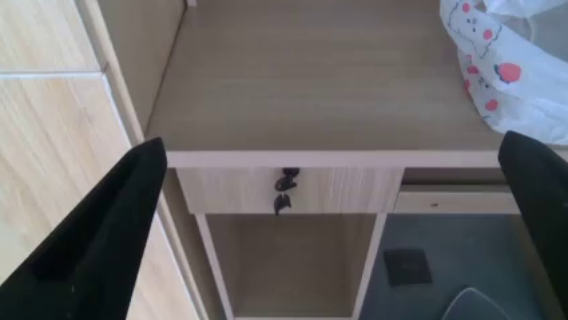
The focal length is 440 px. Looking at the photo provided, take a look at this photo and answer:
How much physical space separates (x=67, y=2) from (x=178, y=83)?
222mm

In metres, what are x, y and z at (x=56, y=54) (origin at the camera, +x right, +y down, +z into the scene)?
(-0.214, -0.099, 0.416)

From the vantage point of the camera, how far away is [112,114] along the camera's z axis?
18.53 inches

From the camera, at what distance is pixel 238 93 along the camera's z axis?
1.909ft

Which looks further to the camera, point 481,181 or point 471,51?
point 481,181

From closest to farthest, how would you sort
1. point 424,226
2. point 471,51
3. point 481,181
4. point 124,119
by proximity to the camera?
1. point 124,119
2. point 471,51
3. point 481,181
4. point 424,226

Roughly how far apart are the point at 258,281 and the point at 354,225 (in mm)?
285

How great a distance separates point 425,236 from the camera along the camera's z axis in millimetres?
1188

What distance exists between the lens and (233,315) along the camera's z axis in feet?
3.051

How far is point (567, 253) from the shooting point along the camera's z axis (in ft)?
0.318

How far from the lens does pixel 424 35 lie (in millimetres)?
667

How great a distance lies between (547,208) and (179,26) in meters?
0.654

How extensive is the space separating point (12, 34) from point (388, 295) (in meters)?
0.973

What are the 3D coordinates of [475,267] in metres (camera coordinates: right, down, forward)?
(0.505, 0.284, 1.135)

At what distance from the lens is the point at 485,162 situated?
20.53 inches

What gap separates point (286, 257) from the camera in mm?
1042

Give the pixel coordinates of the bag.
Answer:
[543,40]

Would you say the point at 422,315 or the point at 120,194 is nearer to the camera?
the point at 120,194
